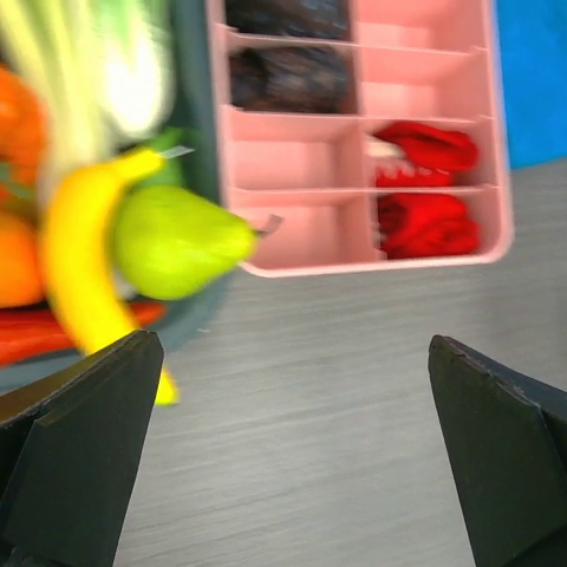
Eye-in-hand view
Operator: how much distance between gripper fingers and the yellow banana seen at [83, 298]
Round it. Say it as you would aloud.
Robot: Seventeen centimetres.
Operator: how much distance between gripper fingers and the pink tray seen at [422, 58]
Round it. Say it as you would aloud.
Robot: Thirty-five centimetres.
